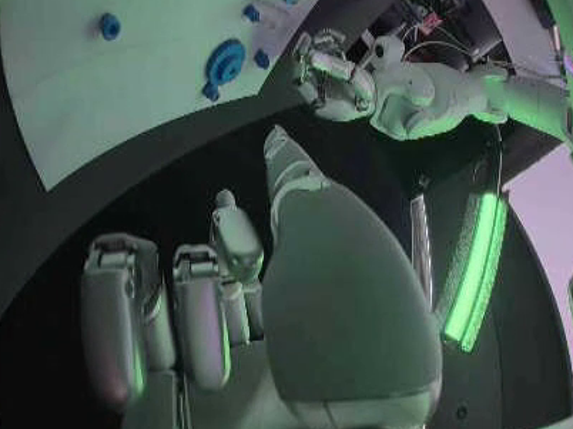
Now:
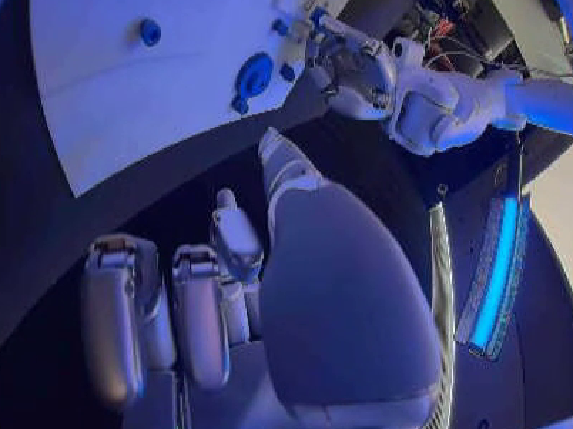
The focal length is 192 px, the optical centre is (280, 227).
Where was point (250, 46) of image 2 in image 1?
[218, 33]
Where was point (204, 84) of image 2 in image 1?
[171, 73]
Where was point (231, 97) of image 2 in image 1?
[201, 84]
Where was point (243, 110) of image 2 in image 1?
[213, 97]
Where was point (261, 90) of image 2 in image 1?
[233, 77]
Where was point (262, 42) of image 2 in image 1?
[233, 28]
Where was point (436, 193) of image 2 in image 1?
[418, 184]
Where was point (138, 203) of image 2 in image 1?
[110, 192]
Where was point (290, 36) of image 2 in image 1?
[262, 22]
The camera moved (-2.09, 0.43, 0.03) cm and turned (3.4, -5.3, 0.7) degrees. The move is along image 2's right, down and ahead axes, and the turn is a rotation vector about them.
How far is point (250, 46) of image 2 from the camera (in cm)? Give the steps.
Same point in image 1: (218, 33)
Lens distortion: too large to triangulate
Estimated depth ≈ 19.1 cm
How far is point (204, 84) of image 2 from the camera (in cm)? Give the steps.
Same point in image 1: (171, 73)
Lens distortion: too large to triangulate
Estimated depth ≈ 18.7 cm
